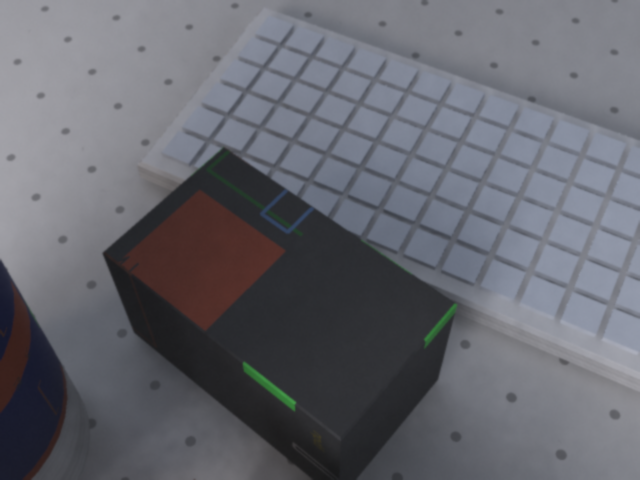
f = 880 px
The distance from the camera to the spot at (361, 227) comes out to 41.4 cm.
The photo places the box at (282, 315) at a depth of 32.8 cm.
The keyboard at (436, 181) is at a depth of 43.0 cm.
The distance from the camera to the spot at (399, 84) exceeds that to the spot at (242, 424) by 8.6 cm.
